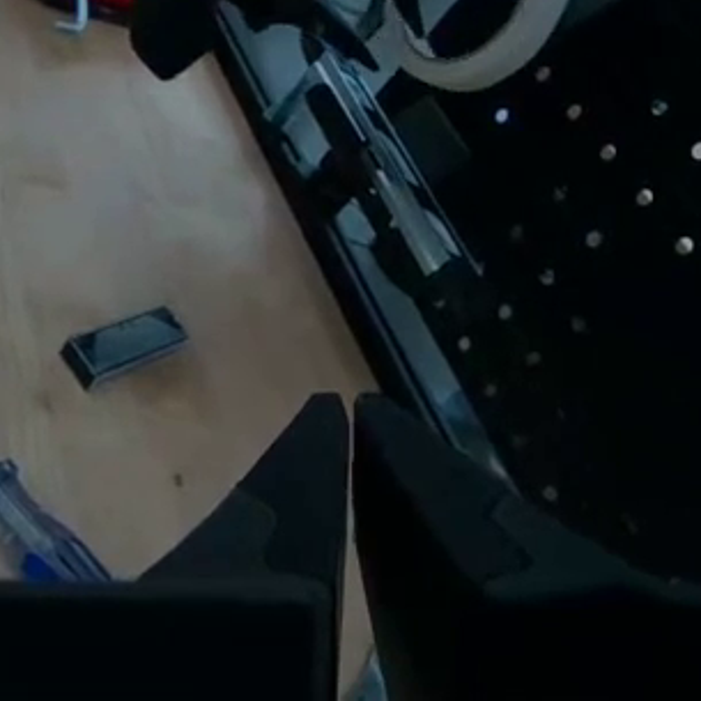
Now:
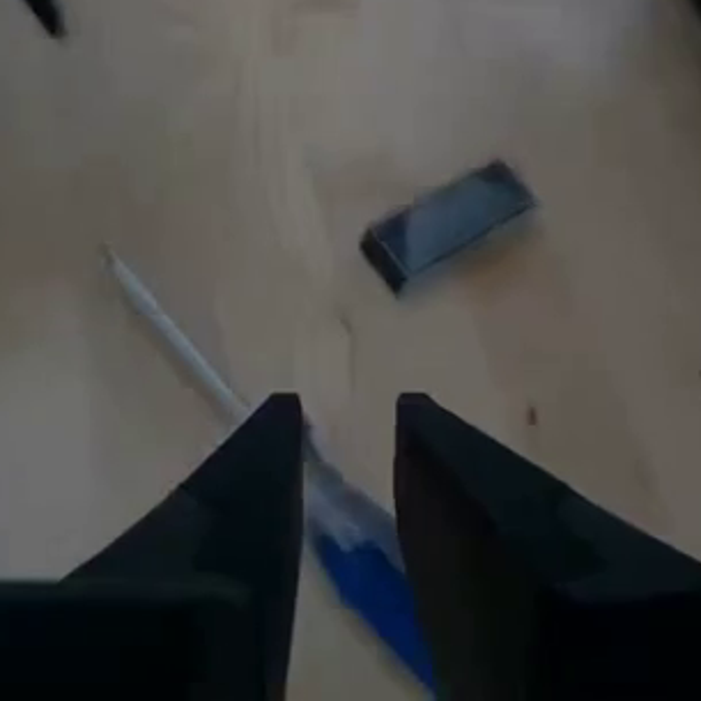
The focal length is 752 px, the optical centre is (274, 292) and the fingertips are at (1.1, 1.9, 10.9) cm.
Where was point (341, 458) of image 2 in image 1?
[38, 493]
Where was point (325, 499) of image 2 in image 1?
[24, 518]
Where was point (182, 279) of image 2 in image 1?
out of view
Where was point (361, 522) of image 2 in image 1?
[50, 536]
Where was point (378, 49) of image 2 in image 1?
[83, 220]
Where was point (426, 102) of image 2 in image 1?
[115, 261]
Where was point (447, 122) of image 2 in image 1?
[129, 278]
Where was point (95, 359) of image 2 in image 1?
out of view
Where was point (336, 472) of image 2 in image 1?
[33, 501]
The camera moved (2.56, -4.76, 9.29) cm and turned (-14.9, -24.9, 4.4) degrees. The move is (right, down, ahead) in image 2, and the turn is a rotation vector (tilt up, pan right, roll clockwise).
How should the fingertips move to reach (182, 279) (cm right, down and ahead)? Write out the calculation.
Match in image 1: out of view, so can't triangulate
Estimated depth ≈ 24.7 cm
Right of the camera = (x - centre x) * depth / focal length = (182 - 274) * 24.7 / 752 = -3.0 cm
Down from the camera = (y - centre y) * depth / focal length = (279 - 292) * 24.7 / 752 = -0.4 cm
Offset = (right, down, depth) - fingertips = (-3.0, -0.4, 24.7) - (1.1, 1.9, 10.9) = (-4.1, -2.3, 13.8) cm
Between the fingers? no
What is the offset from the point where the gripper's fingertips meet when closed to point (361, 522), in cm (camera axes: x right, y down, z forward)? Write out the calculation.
Match in image 1: (50, 536)
Lens distortion: small
With the camera's turn undone = (50, 536) rotated by (14.9, 24.9, -4.4) degrees = (399, 329)
Disparity in y = 329 - 522 = -193 px
Pixels from centre = 329 - 292 = 37 px
Depth = (focal length * move down - pixels from centre * move ahead) / disparity = (752 * (-4.76) - 37 * 9.29) / (-193) = (-3579.52 - 343.73) / (-193) = -3923.25 / (-193) = 20.3 cm
Right of the camera = (x - centre x) * depth / focal length = (361 - 274) * 20.3 / 752 = 2.3 cm
Down from the camera = (y - centre y) * depth / focal length = (522 - 292) * 20.3 / 752 = 6.2 cm
Offset = (right, down, depth) - fingertips = (2.3, 6.2, 20.3) - (1.1, 1.9, 10.9) = (1.2, 4.3, 9.4) cm
Between the fingers? no
